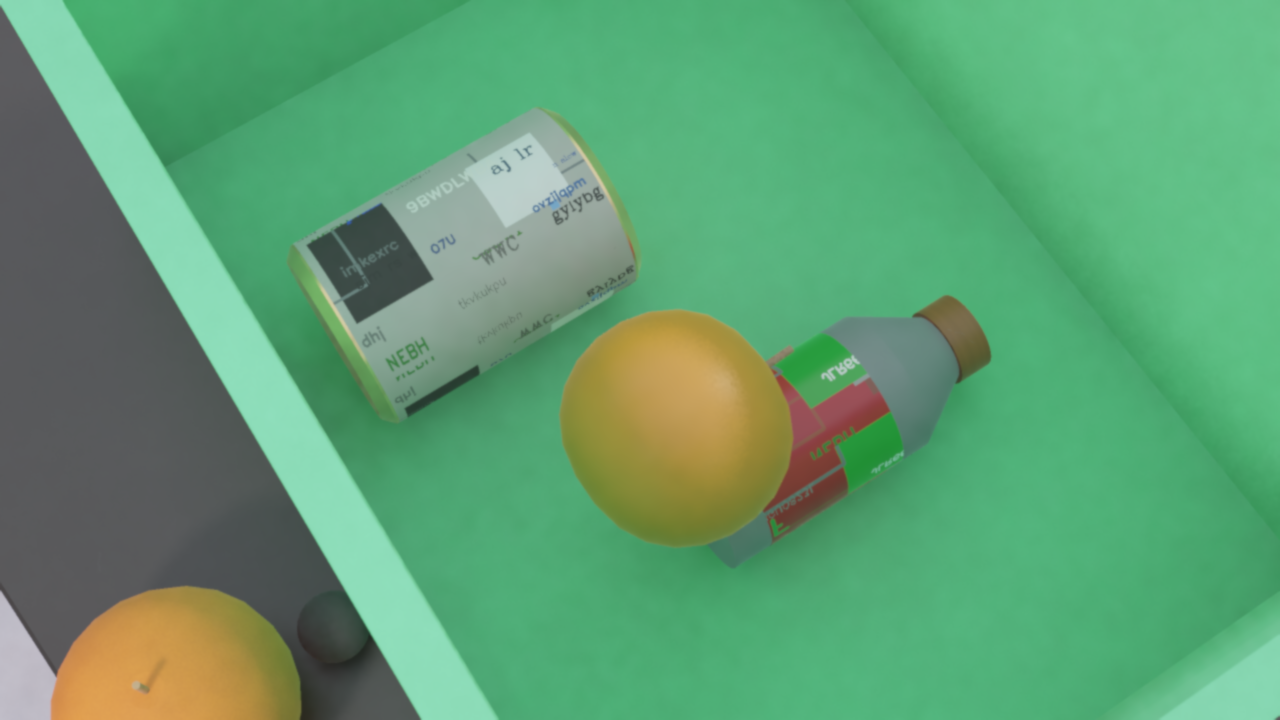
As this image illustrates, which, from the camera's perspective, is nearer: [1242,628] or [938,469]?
[1242,628]

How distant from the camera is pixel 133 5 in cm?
55.2

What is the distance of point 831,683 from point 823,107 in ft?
0.76

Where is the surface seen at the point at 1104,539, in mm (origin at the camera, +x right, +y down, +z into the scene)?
(170, 66, 587)

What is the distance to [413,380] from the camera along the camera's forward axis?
555 millimetres

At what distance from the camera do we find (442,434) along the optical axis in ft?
1.98

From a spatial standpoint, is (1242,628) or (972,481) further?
(972,481)

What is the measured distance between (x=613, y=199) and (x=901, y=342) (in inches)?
4.42

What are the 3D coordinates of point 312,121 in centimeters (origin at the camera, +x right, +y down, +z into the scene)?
(-13.2, -9.6, 64.9)

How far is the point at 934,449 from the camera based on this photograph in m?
0.60

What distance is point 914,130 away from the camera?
2.120 ft

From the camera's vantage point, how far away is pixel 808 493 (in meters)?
0.55

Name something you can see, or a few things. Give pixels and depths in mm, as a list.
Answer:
- ball (331, 627): 555 mm
- bottle (860, 409): 549 mm

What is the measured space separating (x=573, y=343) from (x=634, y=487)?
14.8cm

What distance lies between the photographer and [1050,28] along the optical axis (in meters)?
0.54

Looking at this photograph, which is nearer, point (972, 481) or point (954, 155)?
point (972, 481)

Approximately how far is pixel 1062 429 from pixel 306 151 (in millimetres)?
315

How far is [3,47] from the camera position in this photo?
2.182 feet
